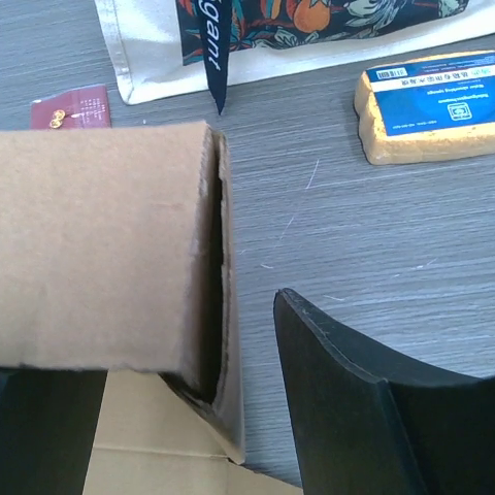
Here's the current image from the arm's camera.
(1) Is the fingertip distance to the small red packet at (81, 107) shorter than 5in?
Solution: No
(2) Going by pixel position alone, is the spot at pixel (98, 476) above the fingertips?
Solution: No
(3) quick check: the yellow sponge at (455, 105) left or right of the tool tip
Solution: Right
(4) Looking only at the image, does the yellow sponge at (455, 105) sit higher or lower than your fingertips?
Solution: Higher
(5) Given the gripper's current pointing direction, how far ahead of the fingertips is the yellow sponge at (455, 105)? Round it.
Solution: 16cm
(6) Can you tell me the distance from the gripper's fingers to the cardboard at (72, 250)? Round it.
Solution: 8cm
